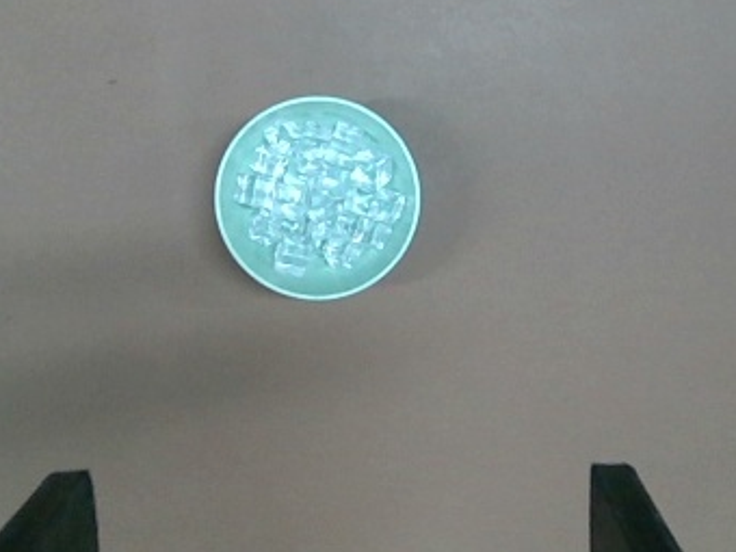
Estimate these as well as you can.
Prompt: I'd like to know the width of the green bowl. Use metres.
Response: 0.135 m

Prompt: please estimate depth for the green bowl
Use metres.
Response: 0.576 m

